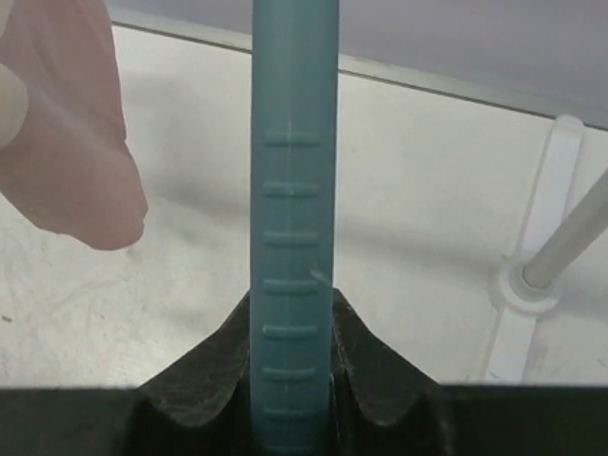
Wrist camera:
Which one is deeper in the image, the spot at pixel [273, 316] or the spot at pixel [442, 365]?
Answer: spot at pixel [442, 365]
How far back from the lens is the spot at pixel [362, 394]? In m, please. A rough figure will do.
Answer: 0.07
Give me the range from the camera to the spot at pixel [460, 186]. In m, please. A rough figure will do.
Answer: 0.56
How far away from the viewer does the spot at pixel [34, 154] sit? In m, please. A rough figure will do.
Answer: 0.30
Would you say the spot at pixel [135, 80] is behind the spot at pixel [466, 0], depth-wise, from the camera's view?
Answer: yes
